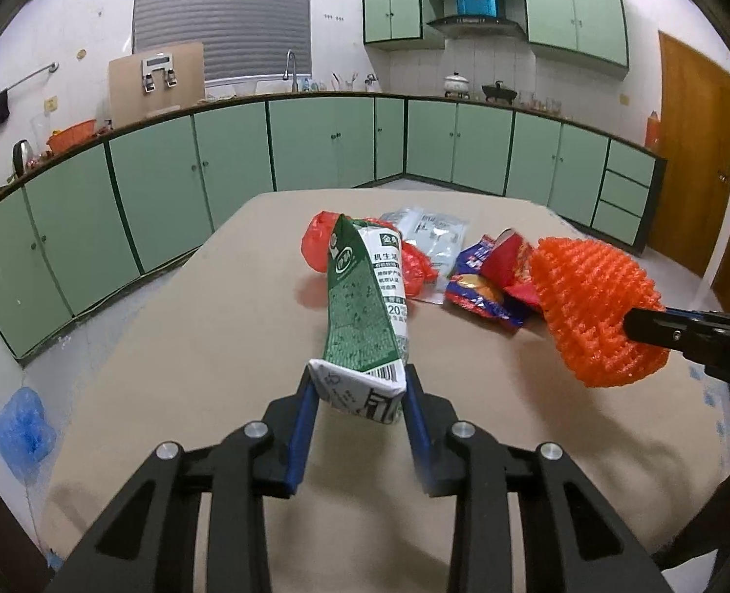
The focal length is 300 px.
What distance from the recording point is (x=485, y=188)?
2183mm

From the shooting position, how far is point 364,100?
185.4 centimetres

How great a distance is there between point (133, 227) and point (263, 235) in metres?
1.20

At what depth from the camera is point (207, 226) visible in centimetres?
139.8

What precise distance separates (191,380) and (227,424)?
51 millimetres

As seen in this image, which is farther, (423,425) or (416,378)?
(416,378)

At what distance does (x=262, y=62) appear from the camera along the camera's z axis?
1.61m

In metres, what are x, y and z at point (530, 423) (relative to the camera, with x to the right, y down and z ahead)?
(0.105, 0.079, 0.156)

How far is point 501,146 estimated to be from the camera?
1.91 metres

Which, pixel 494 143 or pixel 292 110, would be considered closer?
pixel 292 110

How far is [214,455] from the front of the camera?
0.07 metres

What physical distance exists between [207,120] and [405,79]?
234.8cm

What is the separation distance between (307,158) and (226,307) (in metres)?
1.72

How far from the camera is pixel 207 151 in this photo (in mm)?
1220

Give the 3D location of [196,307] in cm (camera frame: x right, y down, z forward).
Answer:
(-15.9, 1.0, 25.1)

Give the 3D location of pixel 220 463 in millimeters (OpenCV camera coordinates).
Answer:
(-37, 42, 61)

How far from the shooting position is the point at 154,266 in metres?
1.23

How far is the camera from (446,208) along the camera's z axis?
17.52 inches

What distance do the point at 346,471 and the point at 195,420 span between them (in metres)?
0.10

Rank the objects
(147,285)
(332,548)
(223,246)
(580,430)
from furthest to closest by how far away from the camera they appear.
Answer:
1. (147,285)
2. (223,246)
3. (580,430)
4. (332,548)

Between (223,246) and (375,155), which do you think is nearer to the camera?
(223,246)

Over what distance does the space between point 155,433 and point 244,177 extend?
1589mm

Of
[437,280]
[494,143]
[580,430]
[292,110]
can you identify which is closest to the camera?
[580,430]
